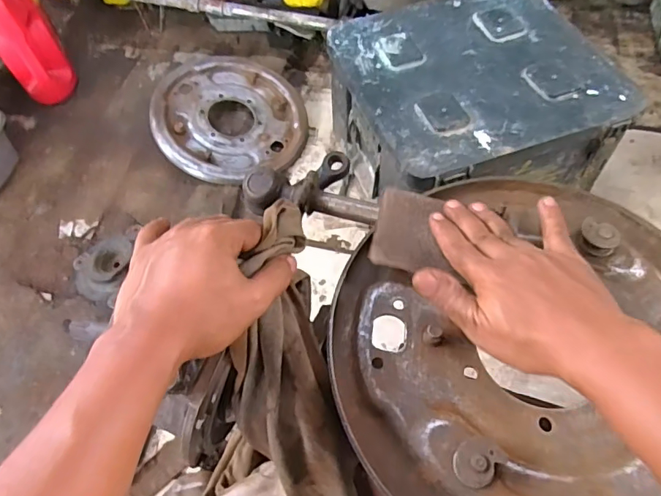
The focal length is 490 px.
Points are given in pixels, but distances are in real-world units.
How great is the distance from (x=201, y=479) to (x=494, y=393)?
0.43m

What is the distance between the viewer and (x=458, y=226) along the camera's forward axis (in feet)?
1.29

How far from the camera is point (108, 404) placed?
0.25m

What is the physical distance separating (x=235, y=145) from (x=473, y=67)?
1.455ft

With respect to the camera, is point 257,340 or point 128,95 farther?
point 128,95

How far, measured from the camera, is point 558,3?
1.14 m

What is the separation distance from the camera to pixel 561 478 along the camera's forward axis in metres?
0.32

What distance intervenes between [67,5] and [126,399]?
120.8cm

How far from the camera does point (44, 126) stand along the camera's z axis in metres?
1.00

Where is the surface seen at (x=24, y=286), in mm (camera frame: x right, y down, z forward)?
(-512, 64, 801)

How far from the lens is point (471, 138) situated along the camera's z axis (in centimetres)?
67.3

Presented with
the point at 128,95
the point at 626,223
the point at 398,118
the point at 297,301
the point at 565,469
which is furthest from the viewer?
the point at 128,95

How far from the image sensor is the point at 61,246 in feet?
2.78

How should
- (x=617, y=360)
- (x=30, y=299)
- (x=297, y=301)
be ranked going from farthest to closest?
(x=30, y=299), (x=297, y=301), (x=617, y=360)

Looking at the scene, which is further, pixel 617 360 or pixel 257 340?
pixel 257 340

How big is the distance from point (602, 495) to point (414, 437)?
4.65 inches

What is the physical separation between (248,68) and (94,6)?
18.60 inches

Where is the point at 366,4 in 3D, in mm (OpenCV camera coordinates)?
(71, -488, 970)

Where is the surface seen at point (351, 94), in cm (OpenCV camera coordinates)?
(3.2, -24.6, 77.5)

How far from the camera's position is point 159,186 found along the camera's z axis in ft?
2.96

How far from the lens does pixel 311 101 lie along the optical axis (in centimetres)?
103.0

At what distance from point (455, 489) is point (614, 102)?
23.80 inches

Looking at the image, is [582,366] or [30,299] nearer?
[582,366]
